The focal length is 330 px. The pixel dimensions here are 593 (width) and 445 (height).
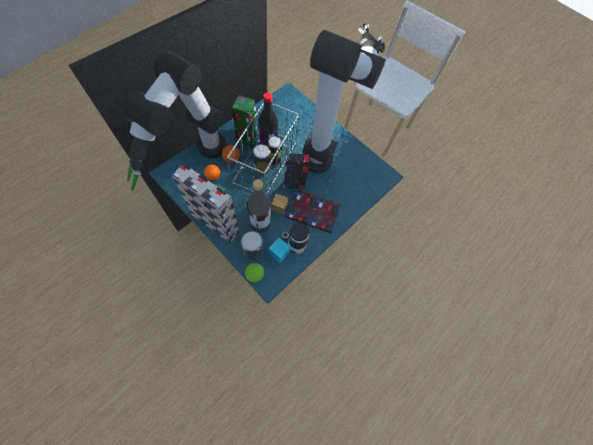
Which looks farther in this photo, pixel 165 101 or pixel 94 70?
pixel 94 70

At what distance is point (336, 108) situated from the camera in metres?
1.07

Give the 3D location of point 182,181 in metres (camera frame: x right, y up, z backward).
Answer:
(-0.348, 0.127, -1.003)

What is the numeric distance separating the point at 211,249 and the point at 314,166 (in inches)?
43.42

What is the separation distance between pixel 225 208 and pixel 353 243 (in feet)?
4.61

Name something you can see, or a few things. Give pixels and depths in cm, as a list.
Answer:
- can [252, 245]: 112.2 cm
- box [244, 119]: 127.6 cm
- cube [279, 249]: 117.9 cm
- bottle [259, 208]: 108.5 cm

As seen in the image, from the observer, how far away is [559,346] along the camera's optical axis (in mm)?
2069

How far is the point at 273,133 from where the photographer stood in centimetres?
129.1

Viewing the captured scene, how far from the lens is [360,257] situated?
2.22m

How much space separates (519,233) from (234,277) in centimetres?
206.5

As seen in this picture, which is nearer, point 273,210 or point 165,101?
point 165,101

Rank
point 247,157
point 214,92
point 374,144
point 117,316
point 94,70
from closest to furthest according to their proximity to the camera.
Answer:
point 94,70 < point 247,157 < point 214,92 < point 117,316 < point 374,144

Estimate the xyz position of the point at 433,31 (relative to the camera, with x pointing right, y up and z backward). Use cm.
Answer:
(86.3, 120.8, -206.1)

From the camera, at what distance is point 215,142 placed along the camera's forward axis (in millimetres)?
1341

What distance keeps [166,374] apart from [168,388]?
0.08 metres

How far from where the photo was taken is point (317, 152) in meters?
1.30

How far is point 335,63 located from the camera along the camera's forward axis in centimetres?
86.6

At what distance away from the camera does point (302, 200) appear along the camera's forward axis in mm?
1317
